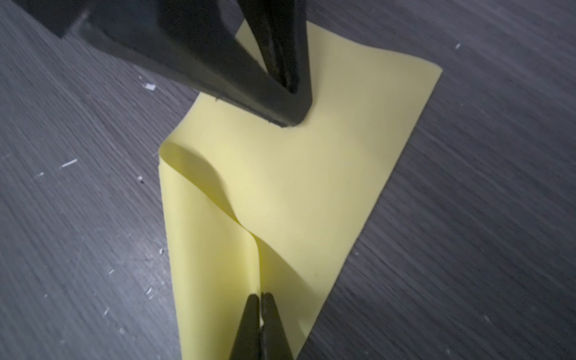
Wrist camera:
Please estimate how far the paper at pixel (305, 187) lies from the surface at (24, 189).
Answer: 14.8 centimeters
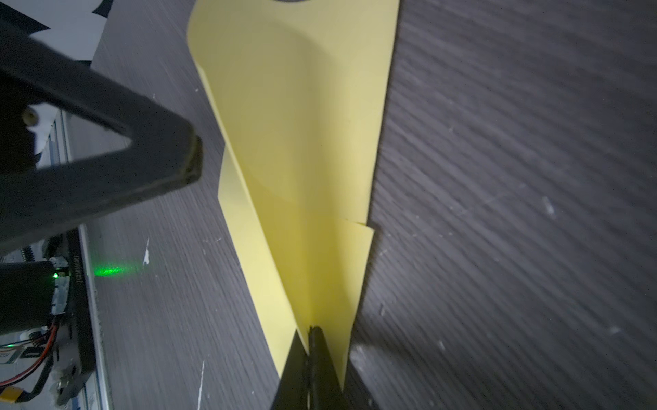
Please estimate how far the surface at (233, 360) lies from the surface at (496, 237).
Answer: 12.9 centimeters
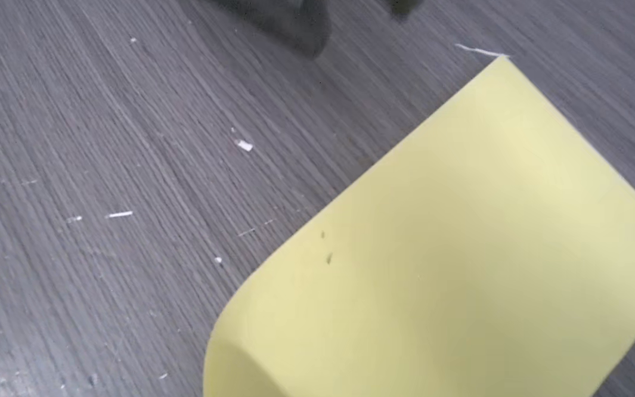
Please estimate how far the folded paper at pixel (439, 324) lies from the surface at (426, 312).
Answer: 0.5 centimeters
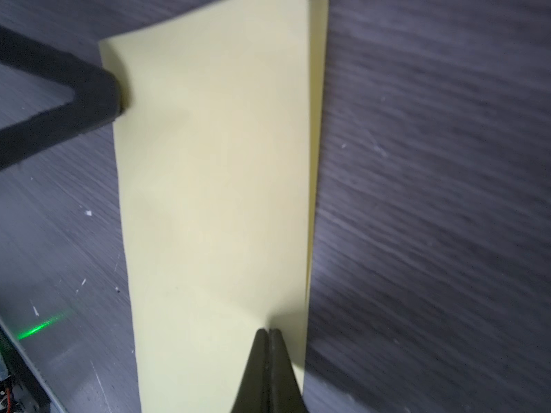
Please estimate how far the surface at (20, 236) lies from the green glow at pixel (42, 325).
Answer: 9.1 centimeters
